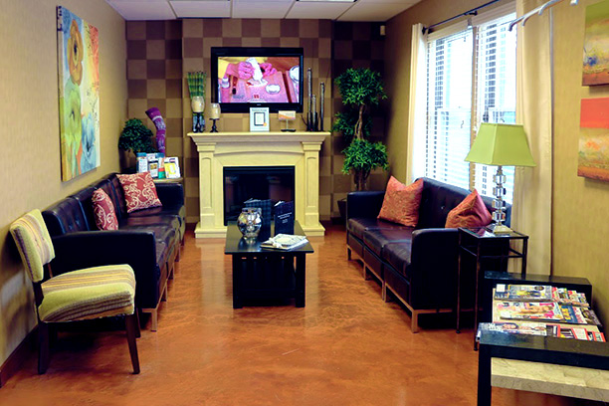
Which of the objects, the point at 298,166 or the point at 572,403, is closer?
the point at 572,403

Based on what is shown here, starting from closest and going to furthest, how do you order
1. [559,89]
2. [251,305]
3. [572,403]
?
[572,403]
[559,89]
[251,305]

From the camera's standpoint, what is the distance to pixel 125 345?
4.26 m

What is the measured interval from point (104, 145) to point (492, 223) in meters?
4.17

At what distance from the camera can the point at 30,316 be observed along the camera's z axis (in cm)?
418

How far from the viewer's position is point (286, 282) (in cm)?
529

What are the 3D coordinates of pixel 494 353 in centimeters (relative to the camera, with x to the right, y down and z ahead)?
(80, 63, 274)

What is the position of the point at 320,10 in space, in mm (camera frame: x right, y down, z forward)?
(190, -2223, 7531)

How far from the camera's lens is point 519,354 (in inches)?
107

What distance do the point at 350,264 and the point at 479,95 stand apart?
6.79ft

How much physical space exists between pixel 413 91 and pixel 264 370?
162 inches

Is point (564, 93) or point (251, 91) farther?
point (251, 91)

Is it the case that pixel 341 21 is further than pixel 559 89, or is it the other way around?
pixel 341 21

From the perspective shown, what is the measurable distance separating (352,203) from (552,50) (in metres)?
2.83

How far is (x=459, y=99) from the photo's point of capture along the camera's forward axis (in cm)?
631

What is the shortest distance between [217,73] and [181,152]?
1.15 metres

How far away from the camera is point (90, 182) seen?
241 inches

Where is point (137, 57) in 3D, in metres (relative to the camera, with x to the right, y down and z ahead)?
(-2.12, -1.85, 8.28)

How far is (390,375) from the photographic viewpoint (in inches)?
149

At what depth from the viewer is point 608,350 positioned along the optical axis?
2719 millimetres

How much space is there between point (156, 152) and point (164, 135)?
242mm

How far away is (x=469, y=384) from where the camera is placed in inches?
144

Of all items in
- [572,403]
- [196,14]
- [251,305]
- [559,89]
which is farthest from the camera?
[196,14]
